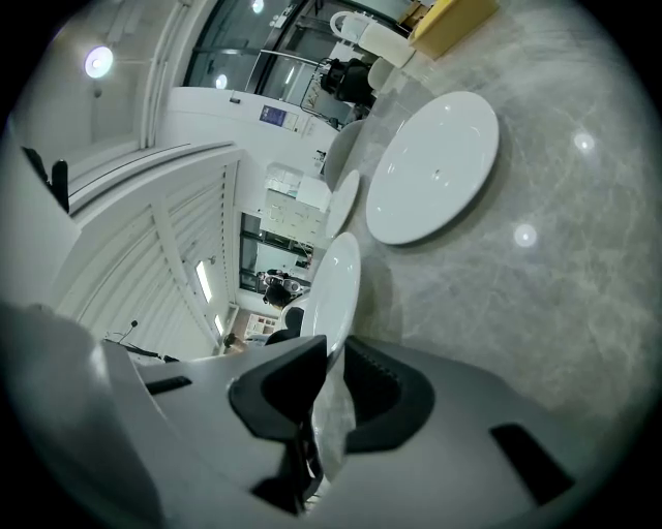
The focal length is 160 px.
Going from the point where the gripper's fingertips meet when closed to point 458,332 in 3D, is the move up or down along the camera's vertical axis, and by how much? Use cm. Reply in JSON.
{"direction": "up", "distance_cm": 1.8}

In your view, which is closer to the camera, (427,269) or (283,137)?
(427,269)

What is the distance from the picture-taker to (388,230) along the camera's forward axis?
130 mm

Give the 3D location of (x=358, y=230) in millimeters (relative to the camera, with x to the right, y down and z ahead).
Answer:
(30, -42, 218)

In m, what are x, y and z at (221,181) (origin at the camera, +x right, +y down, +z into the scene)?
(-2.376, -1.635, 2.591)

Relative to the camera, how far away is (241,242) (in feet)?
12.902

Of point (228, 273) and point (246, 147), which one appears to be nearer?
point (246, 147)

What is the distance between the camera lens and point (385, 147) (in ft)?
0.677

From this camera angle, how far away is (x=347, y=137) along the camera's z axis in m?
0.456

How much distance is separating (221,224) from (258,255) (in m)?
1.314

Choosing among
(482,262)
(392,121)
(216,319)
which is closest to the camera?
(482,262)

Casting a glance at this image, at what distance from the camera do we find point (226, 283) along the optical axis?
4276 mm

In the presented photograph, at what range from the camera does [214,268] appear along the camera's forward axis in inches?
132.20

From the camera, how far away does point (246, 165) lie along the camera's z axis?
8.453ft

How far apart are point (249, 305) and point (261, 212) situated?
3.042m

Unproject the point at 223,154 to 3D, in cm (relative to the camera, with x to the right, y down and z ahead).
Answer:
(-181.3, -170.2, 189.2)

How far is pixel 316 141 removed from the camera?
2.363 meters

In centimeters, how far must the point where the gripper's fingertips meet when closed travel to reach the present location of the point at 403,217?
10.6

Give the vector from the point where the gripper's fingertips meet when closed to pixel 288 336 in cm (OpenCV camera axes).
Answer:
(-24.4, 33.8, 63.0)

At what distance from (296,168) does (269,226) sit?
1285mm

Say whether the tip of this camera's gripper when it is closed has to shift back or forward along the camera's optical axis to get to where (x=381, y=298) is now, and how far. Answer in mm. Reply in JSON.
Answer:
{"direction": "forward", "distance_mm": 21}

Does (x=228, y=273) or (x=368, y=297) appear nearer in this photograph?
(x=368, y=297)

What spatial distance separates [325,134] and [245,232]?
10.223 ft

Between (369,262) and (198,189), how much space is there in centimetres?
318.0

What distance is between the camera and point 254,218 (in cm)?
364.0

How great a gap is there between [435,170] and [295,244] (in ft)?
14.039

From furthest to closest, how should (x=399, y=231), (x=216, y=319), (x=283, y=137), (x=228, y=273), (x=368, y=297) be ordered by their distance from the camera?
(x=228, y=273) > (x=216, y=319) > (x=283, y=137) > (x=368, y=297) > (x=399, y=231)
